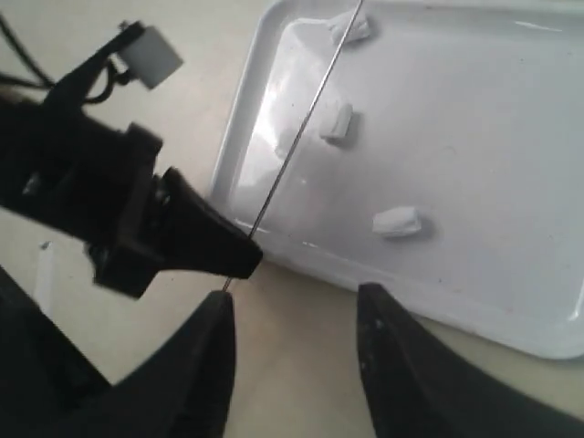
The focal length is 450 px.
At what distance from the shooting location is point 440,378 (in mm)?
74

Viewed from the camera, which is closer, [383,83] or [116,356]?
[383,83]

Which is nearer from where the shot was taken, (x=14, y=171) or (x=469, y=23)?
(x=14, y=171)

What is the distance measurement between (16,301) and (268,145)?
10.85 inches

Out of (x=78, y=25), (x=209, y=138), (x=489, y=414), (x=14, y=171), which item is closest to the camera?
(x=489, y=414)

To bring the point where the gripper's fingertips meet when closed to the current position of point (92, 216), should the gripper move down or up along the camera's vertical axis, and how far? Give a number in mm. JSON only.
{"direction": "up", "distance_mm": 27}

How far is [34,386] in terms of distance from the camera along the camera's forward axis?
1.297 ft

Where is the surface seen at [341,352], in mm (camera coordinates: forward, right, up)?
(295, 33, -99)

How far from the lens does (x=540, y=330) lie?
248 millimetres

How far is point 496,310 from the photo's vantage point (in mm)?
260

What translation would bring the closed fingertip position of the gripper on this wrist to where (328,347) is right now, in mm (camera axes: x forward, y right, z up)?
(179, 24, -63)

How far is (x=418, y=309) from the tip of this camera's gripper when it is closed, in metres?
0.17

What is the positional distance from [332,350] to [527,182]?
0.16m

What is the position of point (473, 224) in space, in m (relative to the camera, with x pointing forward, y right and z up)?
(0.272, 0.110, -0.014)

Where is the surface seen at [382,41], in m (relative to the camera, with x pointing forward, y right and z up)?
(0.313, 0.064, 0.110)

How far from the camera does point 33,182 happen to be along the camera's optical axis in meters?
0.18

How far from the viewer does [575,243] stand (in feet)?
0.82

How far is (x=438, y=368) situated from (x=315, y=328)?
0.23 meters

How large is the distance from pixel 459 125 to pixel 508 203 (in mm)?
56

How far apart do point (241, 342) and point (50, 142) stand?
0.20 meters

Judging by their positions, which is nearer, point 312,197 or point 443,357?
point 443,357

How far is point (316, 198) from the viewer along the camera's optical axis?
1.035 feet

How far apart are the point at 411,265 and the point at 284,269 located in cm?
8.9

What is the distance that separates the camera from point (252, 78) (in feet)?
1.14

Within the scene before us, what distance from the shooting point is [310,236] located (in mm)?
313

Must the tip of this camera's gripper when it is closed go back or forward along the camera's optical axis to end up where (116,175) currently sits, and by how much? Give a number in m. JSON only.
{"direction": "forward", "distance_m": 0.073}

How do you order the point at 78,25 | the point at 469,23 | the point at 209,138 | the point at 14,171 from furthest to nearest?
the point at 78,25
the point at 209,138
the point at 469,23
the point at 14,171
